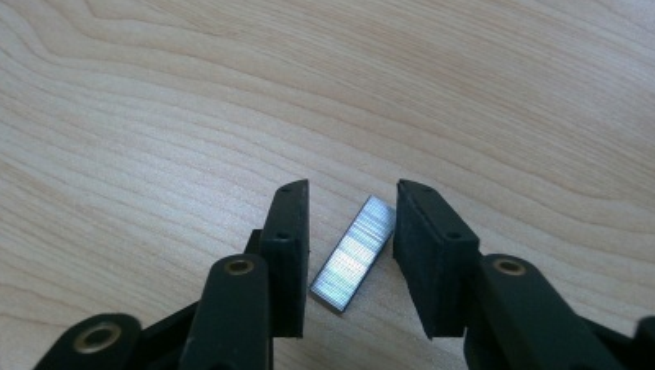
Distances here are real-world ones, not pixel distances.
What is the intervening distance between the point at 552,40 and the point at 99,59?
187 millimetres

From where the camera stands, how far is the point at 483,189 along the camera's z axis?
0.402 feet

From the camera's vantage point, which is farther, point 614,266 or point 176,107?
point 176,107

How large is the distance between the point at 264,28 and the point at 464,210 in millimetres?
109

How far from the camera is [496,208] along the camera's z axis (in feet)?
0.393

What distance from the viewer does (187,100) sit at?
0.450 feet

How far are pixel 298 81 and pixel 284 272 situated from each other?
0.294ft

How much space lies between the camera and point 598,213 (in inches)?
4.68

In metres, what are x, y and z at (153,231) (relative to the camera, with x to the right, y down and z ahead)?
(-0.059, 0.016, 0.118)

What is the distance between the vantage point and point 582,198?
12.1 centimetres

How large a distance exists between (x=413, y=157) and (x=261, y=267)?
7.8 cm

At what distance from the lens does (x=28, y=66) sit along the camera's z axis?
14.5 centimetres

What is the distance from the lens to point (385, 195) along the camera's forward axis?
12.2 cm

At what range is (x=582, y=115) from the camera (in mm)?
133

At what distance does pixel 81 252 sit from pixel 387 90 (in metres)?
0.122

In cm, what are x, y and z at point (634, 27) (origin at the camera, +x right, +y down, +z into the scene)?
(12.7, -6.5, 14.8)

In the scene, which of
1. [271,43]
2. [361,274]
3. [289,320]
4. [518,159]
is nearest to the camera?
[289,320]

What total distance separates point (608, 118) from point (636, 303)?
0.217ft

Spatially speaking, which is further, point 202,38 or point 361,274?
point 202,38

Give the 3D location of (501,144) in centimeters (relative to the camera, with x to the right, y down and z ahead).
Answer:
(6.3, -1.4, 12.9)

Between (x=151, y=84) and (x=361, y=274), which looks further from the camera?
(x=151, y=84)

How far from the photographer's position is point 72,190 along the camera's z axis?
124mm

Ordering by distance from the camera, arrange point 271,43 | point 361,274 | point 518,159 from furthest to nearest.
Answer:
point 271,43
point 518,159
point 361,274
